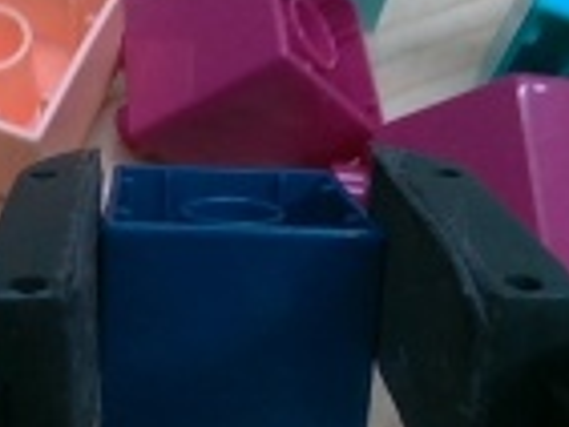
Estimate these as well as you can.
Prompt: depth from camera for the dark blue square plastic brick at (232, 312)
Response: Around 9.0 cm.

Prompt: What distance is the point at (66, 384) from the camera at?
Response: Around 7.2 cm.

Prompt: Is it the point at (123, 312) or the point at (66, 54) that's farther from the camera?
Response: The point at (66, 54).

